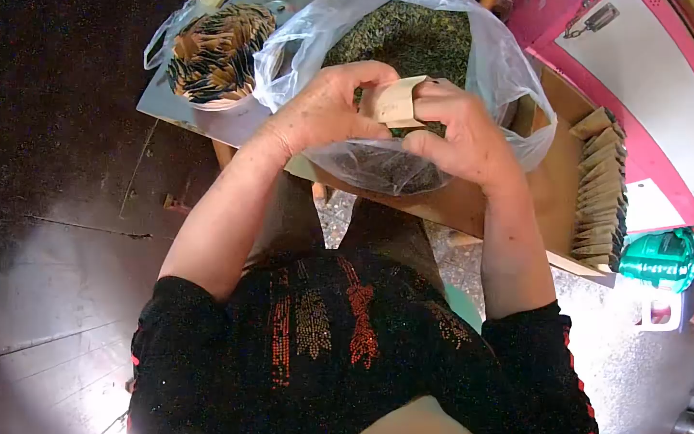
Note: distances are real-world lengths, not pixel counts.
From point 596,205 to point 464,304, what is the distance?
0.338 metres

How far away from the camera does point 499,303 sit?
0.971 ft

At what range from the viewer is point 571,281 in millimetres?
1044

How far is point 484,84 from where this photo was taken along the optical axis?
1.119 ft

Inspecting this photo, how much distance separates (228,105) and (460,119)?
0.964 ft

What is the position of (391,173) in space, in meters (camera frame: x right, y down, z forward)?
(0.057, -0.056, 0.374)

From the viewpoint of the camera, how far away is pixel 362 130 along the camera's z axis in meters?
0.280

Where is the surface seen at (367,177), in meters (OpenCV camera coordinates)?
(0.026, -0.050, 0.375)

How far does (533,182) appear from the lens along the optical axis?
44.6 cm

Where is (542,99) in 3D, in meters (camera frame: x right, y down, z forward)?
(0.240, -0.146, 0.287)

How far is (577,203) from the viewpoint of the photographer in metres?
0.468

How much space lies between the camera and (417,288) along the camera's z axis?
40.1cm

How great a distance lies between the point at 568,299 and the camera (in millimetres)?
1060

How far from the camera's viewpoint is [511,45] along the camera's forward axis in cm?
28.5
